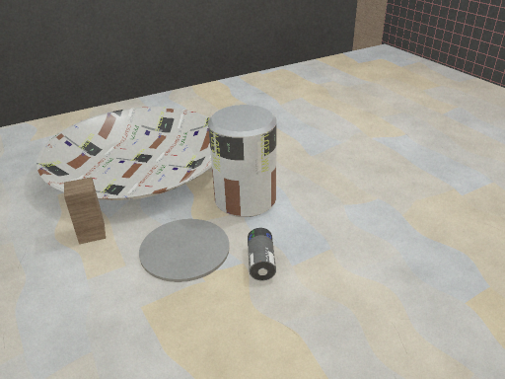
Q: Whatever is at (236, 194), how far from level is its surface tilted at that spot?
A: 90 degrees
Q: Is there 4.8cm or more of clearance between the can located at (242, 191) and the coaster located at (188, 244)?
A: nope
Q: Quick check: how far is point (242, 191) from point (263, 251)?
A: 8.6cm
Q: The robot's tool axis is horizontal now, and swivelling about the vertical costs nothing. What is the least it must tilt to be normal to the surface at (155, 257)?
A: 90 degrees
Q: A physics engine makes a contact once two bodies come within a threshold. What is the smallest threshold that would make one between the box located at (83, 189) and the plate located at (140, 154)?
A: 0.5cm
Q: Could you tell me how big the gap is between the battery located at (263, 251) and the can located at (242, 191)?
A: 4.7cm
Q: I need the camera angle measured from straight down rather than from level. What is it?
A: 56 degrees
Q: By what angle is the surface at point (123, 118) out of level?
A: 39 degrees
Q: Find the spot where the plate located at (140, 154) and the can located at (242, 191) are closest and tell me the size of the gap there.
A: 1.2cm
